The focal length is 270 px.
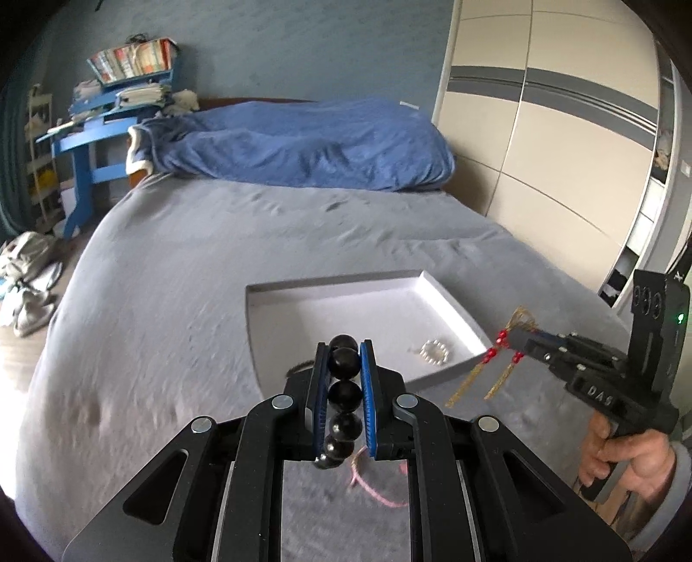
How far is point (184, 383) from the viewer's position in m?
0.24

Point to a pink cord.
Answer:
(370, 490)

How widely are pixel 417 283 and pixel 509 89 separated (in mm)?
1649

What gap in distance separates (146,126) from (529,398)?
1.30 m

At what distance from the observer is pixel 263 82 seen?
1.27 m

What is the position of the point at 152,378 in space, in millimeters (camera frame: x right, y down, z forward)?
(-217, 104, 229)

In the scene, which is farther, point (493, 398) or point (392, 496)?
point (493, 398)

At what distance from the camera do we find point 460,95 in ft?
4.92

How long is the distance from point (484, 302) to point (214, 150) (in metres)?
1.00

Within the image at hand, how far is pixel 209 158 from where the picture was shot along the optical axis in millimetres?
815

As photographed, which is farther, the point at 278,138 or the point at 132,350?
the point at 278,138

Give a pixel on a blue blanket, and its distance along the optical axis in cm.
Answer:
(303,147), 92.9 cm

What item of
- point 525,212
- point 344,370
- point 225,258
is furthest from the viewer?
point 525,212

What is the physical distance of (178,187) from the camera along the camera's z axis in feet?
2.38

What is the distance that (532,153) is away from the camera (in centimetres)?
109.3

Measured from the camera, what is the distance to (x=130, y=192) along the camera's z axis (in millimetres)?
571

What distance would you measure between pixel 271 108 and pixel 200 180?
0.52 meters

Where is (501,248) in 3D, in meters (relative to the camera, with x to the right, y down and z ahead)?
(0.466, -0.112, 0.703)

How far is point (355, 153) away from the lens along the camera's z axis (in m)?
1.02

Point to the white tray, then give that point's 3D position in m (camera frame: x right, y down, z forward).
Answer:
(459, 306), at (0.171, 0.032, 0.379)

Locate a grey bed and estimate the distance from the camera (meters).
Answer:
[173, 303], 0.330 meters
